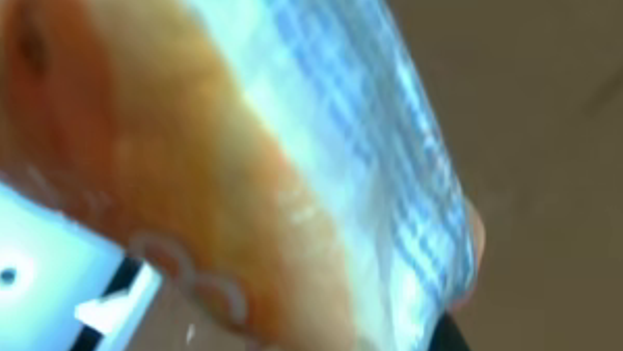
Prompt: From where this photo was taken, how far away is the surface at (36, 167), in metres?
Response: The surface at (36, 167) sits about 0.077 m away.

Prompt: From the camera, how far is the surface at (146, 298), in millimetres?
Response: I'd say 224 mm.

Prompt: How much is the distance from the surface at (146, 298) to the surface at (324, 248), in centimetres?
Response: Around 16.1 cm.

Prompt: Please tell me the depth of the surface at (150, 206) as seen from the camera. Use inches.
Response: 2.9 in from the camera.

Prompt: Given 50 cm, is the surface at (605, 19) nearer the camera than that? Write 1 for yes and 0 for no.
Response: 1

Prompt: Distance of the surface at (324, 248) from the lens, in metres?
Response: Close to 0.075 m.

